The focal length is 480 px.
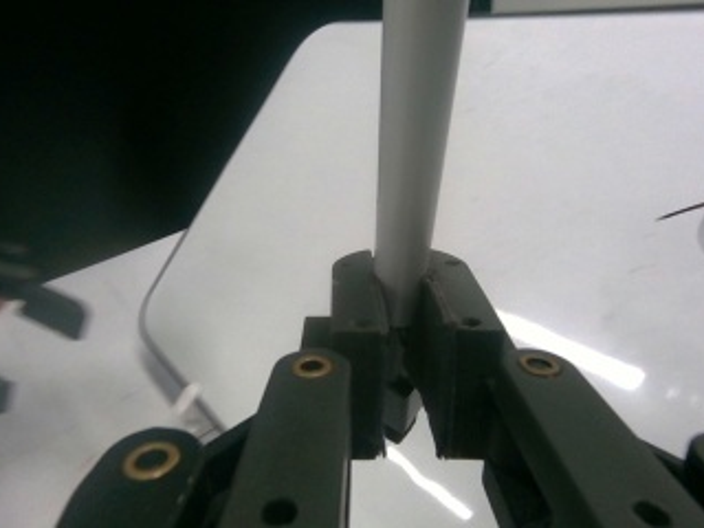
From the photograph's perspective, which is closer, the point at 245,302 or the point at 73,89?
the point at 245,302

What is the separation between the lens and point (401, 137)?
0.252ft

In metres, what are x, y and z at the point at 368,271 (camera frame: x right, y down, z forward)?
(0.003, 0.002, 0.099)

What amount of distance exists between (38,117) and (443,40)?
0.557 m

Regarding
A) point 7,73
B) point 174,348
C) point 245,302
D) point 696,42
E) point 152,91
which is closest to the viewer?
point 696,42

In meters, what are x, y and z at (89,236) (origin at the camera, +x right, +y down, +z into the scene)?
(-0.311, -0.033, 0.566)

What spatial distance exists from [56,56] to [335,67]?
12.54 inches

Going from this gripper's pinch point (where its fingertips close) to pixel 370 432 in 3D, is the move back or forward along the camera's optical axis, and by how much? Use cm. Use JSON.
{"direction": "back", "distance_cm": 3.3}

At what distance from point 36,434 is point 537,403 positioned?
1.260 ft

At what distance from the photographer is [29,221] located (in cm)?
52.4

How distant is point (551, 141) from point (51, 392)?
396 millimetres

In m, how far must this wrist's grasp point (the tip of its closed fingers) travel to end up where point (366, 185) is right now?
0.189

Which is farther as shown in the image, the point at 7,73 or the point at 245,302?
the point at 7,73

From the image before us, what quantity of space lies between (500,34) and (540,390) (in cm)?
26.9

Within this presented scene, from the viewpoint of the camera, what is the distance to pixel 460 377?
76mm

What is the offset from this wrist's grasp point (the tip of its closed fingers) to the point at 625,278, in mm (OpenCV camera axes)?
(98, -1, 74)

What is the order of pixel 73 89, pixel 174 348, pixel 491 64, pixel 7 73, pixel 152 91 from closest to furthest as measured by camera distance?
pixel 491 64 < pixel 174 348 < pixel 7 73 < pixel 73 89 < pixel 152 91

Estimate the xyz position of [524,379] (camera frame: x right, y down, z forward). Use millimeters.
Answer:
(25, 16, 68)

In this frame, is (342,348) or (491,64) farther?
(491,64)

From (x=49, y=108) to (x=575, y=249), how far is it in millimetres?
529

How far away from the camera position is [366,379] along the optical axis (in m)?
0.078

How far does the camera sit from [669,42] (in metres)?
0.215

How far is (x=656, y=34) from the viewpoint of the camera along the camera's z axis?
22.1cm

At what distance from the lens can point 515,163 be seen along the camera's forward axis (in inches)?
9.33

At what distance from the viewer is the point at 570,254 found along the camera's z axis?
0.203 m

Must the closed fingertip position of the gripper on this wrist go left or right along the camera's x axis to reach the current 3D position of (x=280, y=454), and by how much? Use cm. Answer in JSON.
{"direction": "left", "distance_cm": 1.7}

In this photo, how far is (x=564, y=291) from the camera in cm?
19.8
